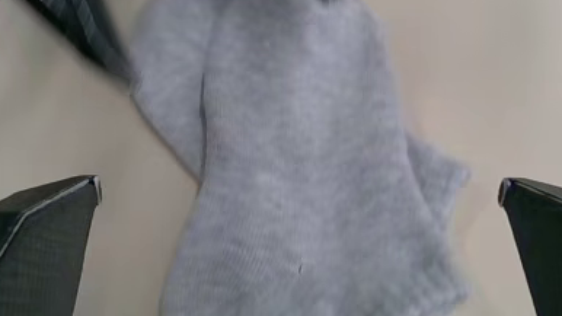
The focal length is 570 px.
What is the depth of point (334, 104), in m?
0.218
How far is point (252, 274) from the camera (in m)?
0.184
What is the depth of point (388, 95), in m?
0.217
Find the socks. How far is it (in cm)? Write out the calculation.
Location: (300, 257)
Opposite edges: (183, 229), (455, 196)
Size in the image = √((455 - 183)² + (229 - 196)²) = 274 px
Physical size ≈ 9.3 cm
Distance = focal length · physical size / size in the image = 570 · 9.3 / 274 = 19.3 cm
